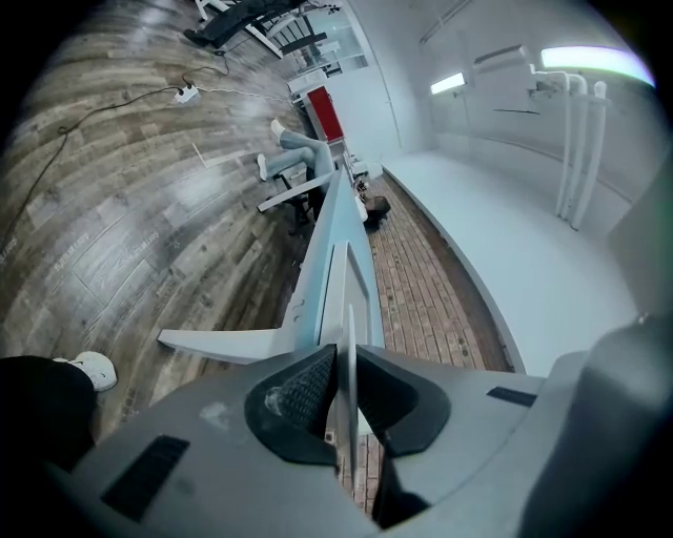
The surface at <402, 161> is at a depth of 3.2 m.
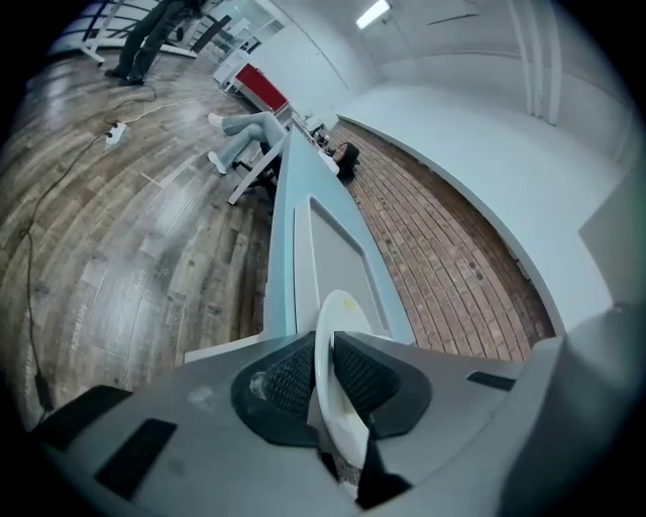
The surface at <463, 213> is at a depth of 0.8 m.
